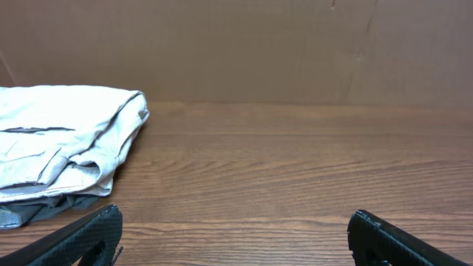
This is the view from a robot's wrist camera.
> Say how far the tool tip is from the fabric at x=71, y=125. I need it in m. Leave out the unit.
0.358
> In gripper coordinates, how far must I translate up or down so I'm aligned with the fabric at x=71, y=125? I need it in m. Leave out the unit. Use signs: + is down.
0.072
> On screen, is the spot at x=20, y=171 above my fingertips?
yes
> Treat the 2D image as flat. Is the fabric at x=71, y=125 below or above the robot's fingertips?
above
